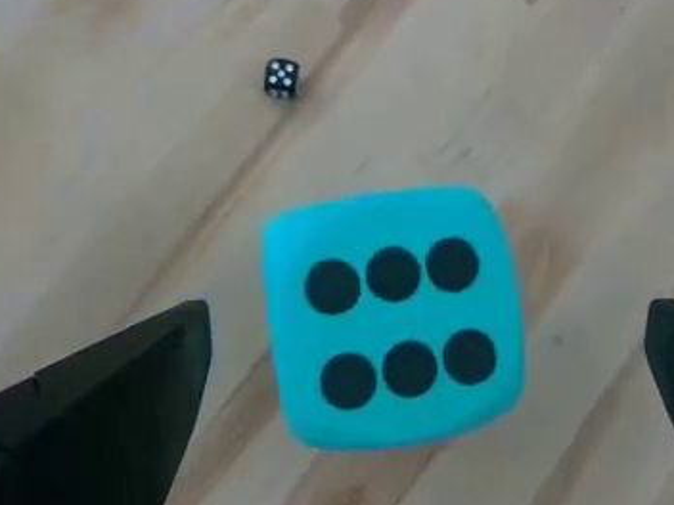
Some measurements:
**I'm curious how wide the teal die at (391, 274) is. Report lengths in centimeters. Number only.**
7.7

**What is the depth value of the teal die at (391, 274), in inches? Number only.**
7.5

